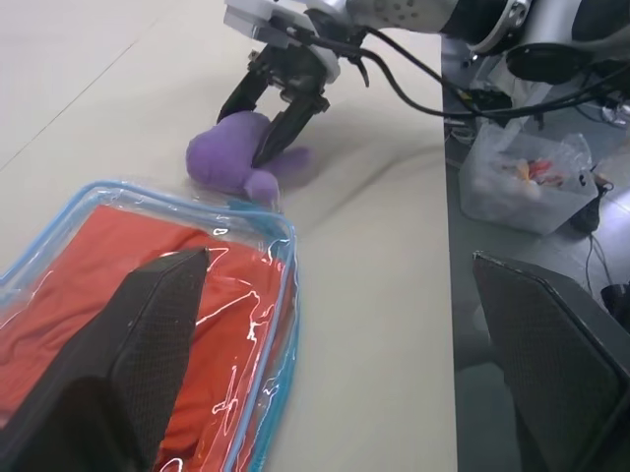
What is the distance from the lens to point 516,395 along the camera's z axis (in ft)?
0.27

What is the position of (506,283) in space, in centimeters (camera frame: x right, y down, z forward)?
(4.3, 1.0, 8.7)

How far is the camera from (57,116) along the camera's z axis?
1.303 ft

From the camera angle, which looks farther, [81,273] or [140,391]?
[81,273]

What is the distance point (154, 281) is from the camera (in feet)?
0.24

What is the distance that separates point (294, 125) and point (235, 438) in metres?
0.24

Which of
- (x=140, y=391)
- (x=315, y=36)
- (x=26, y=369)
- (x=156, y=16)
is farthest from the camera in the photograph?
(x=156, y=16)

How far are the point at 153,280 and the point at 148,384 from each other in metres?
0.02

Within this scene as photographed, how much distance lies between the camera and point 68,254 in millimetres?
264

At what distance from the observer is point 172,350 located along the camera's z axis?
0.254 ft

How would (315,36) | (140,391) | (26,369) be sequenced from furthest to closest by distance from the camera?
(315,36) → (26,369) → (140,391)

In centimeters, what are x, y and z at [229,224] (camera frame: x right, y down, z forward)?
(-6.7, -1.1, 31.4)

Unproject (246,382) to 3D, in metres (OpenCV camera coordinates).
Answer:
(-0.039, 0.084, 0.226)

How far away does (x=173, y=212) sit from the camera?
1.031ft

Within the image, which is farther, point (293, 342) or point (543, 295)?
point (293, 342)

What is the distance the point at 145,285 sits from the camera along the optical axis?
0.07 meters

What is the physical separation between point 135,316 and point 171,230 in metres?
0.23

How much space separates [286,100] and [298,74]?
0.082 feet

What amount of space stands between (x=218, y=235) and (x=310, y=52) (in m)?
0.17

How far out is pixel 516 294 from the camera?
0.08 m

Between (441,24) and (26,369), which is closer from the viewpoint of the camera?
(26,369)

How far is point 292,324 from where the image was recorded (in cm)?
27.2

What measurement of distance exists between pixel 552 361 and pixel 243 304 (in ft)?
0.67
